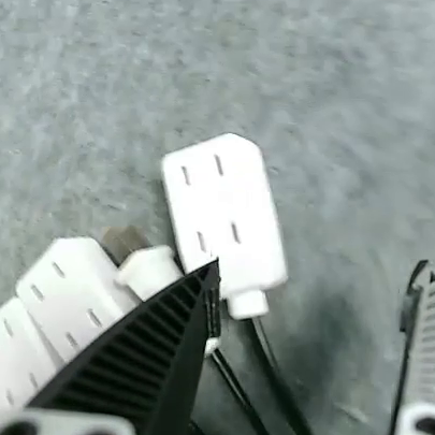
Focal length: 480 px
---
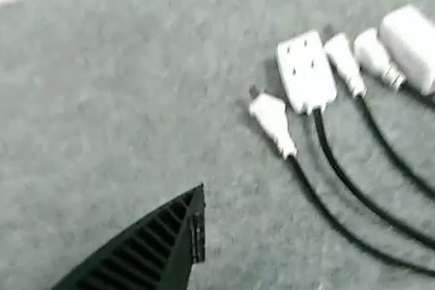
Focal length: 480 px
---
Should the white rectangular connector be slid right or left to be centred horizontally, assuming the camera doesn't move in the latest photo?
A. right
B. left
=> B
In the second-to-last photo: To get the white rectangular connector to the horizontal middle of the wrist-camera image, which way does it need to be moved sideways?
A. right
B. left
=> A
